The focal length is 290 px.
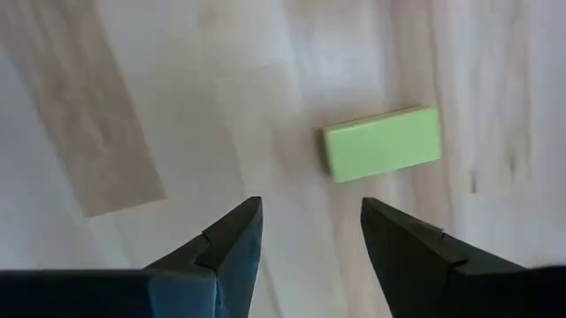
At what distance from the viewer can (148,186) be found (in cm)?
15.6

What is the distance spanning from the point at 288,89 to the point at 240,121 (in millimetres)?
30

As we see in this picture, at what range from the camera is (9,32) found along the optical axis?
0.13m

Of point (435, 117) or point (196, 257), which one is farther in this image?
point (435, 117)

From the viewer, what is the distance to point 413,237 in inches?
2.80

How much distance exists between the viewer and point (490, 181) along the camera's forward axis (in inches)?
6.99

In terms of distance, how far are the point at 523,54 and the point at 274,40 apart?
14.0 centimetres

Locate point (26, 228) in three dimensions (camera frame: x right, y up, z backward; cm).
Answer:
(-14.2, -3.7, -15.5)

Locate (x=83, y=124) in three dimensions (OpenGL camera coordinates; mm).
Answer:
(-104, 18, -145)

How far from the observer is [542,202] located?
0.18 metres

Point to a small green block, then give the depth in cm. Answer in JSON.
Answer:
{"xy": [381, 144], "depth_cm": 15.5}

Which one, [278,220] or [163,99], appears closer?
[163,99]

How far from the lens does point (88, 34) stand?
13.5 centimetres

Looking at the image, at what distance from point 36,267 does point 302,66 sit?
18.6 centimetres

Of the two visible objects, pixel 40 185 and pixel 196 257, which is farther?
pixel 40 185

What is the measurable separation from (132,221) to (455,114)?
19.4 cm

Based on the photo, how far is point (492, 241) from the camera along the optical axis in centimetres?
18.9

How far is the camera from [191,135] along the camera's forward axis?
0.15m
